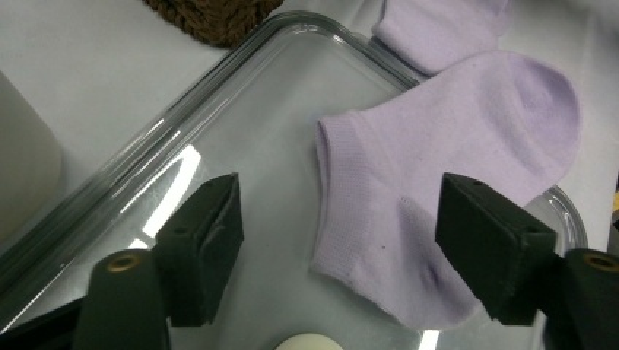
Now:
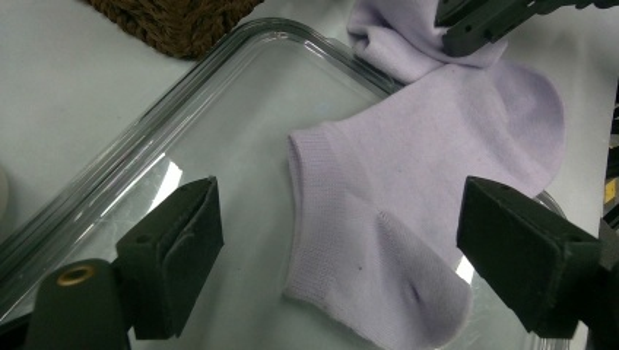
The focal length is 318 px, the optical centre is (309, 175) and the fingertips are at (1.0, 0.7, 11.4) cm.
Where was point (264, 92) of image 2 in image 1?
[293, 81]
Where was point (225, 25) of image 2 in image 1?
[258, 16]
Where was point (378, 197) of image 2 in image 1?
[400, 183]
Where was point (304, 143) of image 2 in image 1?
[332, 129]
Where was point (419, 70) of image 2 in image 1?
[440, 64]
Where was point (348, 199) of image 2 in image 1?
[372, 183]
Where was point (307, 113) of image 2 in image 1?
[333, 101]
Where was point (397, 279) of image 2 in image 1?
[417, 260]
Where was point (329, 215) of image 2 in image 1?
[354, 197]
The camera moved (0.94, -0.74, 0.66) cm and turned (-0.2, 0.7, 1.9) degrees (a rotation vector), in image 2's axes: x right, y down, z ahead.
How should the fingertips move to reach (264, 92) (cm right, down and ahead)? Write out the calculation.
Match in image 1: (293, 81)
Lens distortion: small
Corrected for the turn = (293, 81) rotated by (0.2, -0.7, -1.9) degrees = (286, 80)
Shift in x = 286 − 264 = 22 px
Pixels from centre = 286 − 309 = -23 px
Depth = (focal length × move right − pixels from centre × move ahead) ÷ shift = (318 × 0.94 − (-23) × 0.66) ÷ 22 = (298.92 − (-15.18)) ÷ 22 = 314.1 ÷ 22 = 14.3 cm
Right of the camera = (x − centre x) × depth ÷ focal length = (264 − 309) × 14.3 ÷ 318 = -2.0 cm
Down from the camera = (y − centre y) × depth ÷ focal length = (92 − 175) × 14.3 ÷ 318 = -3.7 cm
From the fingertips = (right, down, depth) − fingertips = (-2.0, -3.7, 14.3) − (1.0, 0.7, 11.4) = (-3.0, -4.4, 2.9) cm
Between the fingers? no
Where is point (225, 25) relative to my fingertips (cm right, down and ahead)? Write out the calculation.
Match in image 1: (258, 16)
Lens distortion: small
Corrected for the turn = (258, 16) rotated by (0.2, -0.7, -1.9) degrees = (249, 16)
Shift in x = 249 − 225 = 24 px
Pixels from centre = 249 − 309 = -60 px
Depth = (focal length × move right − pixels from centre × move ahead) ÷ shift = (318 × 0.94 − (-60) × 0.66) ÷ 24 = (298.92 − (-39.6)) ÷ 24 = 338.52 ÷ 24 = 14.1 cm
Right of the camera = (x − centre x) × depth ÷ focal length = (225 − 309) × 14.1 ÷ 318 = -3.7 cm
Down from the camera = (y − centre y) × depth ÷ focal length = (25 − 175) × 14.1 ÷ 318 = -6.7 cm
From the fingertips = (right, down, depth) − fingertips = (-3.7, -6.7, 14.1) − (1.0, 0.7, 11.4) = (-4.7, -7.4, 2.7) cm
Between the fingers? no
